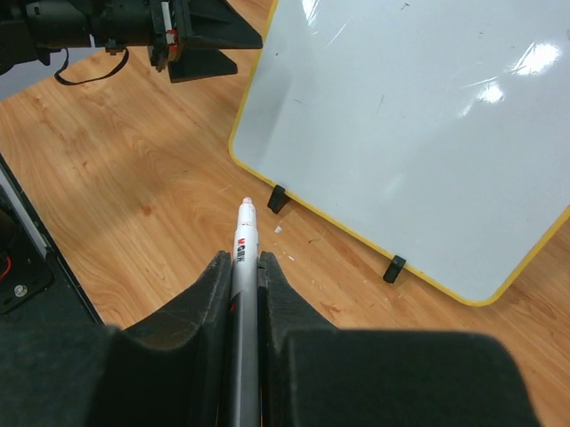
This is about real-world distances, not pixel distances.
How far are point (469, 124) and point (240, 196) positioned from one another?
274 millimetres

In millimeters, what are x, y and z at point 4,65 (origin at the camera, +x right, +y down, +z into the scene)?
(-237, -125, 306)

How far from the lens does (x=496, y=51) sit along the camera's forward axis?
334mm

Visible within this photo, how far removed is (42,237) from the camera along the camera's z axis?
0.474 metres

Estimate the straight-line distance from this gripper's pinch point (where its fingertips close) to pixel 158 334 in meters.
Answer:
0.079

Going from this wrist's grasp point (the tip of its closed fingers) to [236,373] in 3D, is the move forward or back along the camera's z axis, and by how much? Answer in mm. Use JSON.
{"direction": "back", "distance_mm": 57}

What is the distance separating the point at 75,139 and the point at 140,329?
22.55 inches

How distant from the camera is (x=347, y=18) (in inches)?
15.00

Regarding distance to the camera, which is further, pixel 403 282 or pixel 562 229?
pixel 562 229

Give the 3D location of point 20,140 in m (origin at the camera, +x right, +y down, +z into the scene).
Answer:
(-0.401, -0.110, 0.551)

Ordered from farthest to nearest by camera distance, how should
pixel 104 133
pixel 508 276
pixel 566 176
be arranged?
pixel 104 133 > pixel 508 276 > pixel 566 176

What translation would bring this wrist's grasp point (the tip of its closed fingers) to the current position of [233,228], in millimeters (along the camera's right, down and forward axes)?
(-50, 0, 328)

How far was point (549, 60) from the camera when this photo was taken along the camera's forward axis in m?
0.319

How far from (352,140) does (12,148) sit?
496 millimetres

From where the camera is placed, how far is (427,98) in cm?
36.9

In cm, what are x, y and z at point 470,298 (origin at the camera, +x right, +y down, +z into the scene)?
(18.7, 8.6, 39.6)

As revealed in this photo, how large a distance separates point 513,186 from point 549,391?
20.8 centimetres

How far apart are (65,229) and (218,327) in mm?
469

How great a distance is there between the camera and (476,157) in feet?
1.189

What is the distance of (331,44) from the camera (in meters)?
0.395

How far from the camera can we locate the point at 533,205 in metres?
0.350

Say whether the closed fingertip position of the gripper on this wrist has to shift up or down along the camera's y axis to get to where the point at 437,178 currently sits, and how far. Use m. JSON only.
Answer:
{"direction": "up", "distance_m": 0.053}

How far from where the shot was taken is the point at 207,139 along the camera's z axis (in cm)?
54.9

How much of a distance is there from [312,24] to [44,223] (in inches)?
16.15

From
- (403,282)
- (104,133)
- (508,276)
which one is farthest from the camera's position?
(104,133)

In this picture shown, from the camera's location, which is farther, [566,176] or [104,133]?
[104,133]
